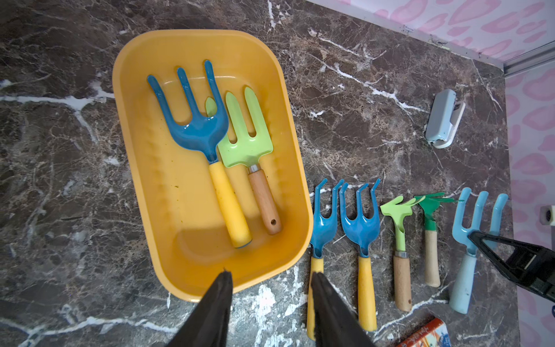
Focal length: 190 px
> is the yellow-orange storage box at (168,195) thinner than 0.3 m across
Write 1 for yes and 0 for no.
1
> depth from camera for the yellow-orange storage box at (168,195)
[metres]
0.228 m
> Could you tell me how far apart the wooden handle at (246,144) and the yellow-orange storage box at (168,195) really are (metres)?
0.109 m
